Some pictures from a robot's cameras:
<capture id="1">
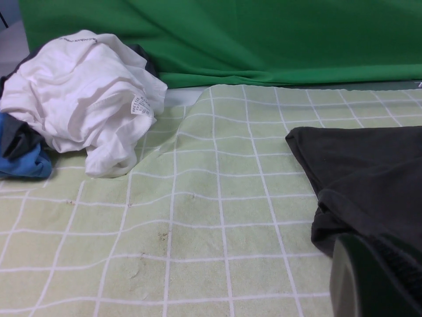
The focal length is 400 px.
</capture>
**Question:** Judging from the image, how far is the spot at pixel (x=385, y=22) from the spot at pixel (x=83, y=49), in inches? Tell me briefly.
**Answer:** About 17.1 inches.

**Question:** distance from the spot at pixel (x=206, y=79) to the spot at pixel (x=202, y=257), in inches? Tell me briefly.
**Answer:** Looks like 14.5 inches.

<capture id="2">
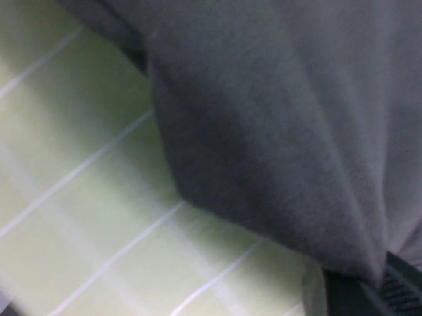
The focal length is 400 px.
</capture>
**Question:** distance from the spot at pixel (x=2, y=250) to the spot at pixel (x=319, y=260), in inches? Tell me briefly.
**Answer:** 6.6 inches

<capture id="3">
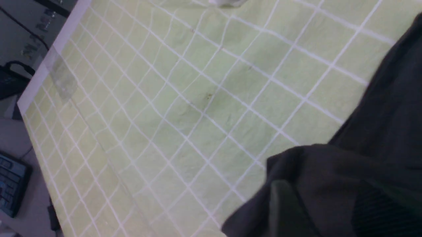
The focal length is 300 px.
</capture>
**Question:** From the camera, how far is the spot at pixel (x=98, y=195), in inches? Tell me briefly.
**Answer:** 17.4 inches from the camera.

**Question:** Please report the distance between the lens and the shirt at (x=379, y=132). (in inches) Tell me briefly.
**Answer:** Estimated at 9.8 inches.

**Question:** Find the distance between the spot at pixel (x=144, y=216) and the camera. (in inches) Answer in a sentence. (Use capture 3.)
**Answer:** The depth is 15.0 inches.

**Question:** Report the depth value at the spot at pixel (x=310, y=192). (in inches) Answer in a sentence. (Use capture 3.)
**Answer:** That's 9.3 inches.

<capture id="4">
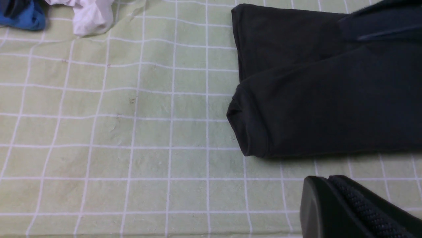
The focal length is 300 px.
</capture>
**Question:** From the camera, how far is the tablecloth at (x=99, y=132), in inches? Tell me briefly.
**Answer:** Around 14.6 inches.

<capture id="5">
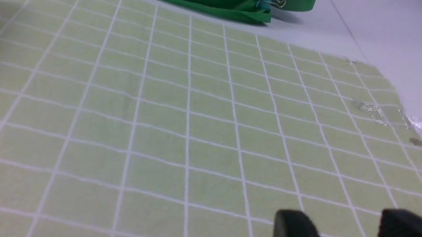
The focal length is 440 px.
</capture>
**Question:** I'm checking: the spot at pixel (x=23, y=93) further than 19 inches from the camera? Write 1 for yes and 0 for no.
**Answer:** 0

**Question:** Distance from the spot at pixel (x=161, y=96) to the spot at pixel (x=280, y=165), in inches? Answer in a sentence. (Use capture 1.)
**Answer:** I get 8.0 inches.

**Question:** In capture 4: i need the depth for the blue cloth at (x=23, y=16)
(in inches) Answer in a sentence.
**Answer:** The depth is 15.6 inches.

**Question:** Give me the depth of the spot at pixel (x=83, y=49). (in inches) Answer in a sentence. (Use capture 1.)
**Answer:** Its depth is about 19.2 inches.

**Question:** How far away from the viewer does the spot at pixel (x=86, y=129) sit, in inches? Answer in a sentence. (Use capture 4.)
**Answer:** Its depth is about 14.6 inches.

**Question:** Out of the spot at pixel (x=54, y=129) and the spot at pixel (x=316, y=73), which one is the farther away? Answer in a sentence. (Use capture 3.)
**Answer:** It would be the spot at pixel (x=54, y=129).

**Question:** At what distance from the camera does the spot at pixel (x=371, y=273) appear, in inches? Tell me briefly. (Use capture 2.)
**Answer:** Depth: 3.6 inches.

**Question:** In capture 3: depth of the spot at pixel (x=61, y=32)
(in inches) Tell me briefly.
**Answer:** About 25.5 inches from the camera.

